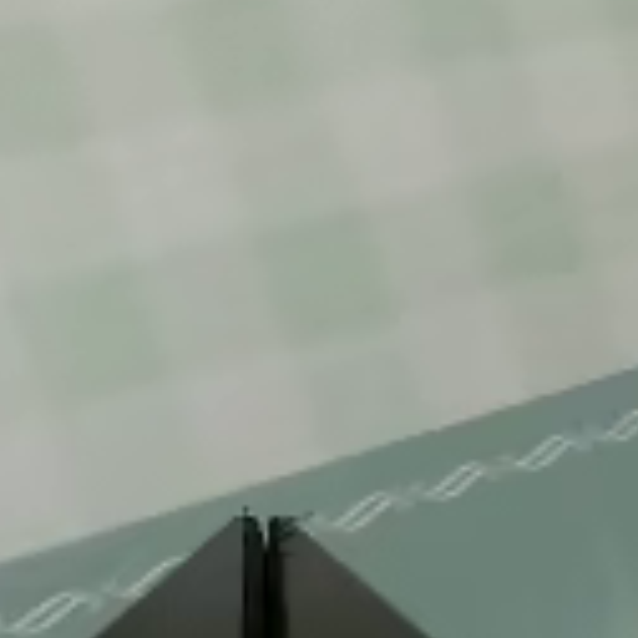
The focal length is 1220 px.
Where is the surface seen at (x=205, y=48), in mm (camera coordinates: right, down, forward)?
(-35, -82, 373)

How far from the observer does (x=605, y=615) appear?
1.327 ft

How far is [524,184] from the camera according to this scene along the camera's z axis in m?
0.41

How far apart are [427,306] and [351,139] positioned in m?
0.06

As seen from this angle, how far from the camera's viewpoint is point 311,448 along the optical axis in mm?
374

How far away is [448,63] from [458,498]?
0.14 metres

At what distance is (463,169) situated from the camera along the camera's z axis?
0.40 meters

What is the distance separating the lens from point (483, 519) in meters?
0.39

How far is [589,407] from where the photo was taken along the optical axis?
0.41 metres

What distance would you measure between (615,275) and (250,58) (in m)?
0.14

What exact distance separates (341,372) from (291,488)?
4.0 centimetres

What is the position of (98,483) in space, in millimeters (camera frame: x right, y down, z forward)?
(-64, 48, 349)

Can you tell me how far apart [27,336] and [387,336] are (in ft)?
0.37

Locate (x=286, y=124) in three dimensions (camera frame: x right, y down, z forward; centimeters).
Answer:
(-1.0, -6.0, 38.0)

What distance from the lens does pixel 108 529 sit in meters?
0.35

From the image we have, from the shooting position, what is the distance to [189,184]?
14.46 inches

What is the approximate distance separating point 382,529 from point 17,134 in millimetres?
162

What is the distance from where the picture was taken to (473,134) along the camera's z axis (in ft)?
1.33
